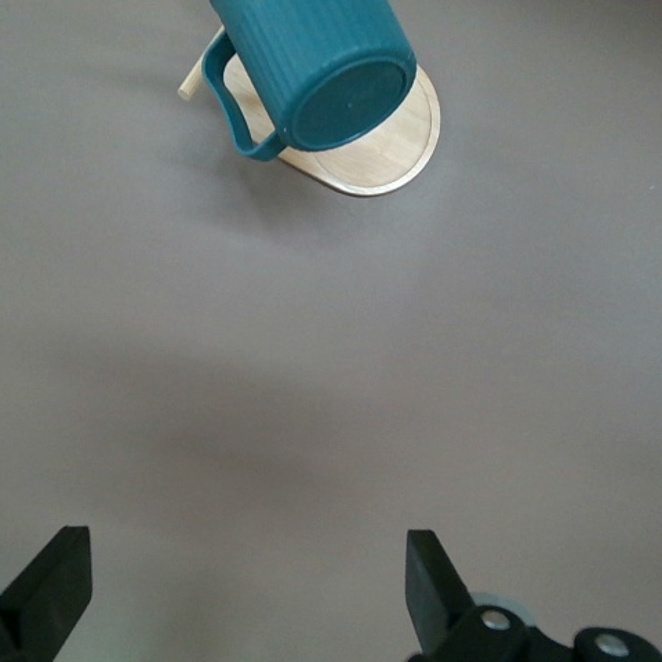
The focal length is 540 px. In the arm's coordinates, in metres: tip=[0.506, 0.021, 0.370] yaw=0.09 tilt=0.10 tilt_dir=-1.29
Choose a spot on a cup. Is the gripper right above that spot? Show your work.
Cup: at (315, 68)
Spot straight below the gripper: (266, 329)
Gap right in the image ≈ 0.030 m
Gap up in the image ≈ 0.163 m
Image right, in the arm's axes = (cos(yaw), sin(yaw)) = (cos(0.09), sin(0.09)) = (0.996, 0.090)
Image up, in the arm's axes = (-sin(yaw), cos(yaw)) = (-0.090, 0.996)
Move = gap right × image right + gap up × image up = 0.030 × (0.996, 0.090) + 0.163 × (-0.090, 0.996) = (0.015, 0.165) m
Goal = tip + move = (0.506, 0.021) + (0.015, 0.165) = (0.521, 0.186) m
Length of the move = √(0.015² + 0.165²) = 0.166 m
Lined up (within 0.02 m)? 0.166 ≥ 0.02, so no
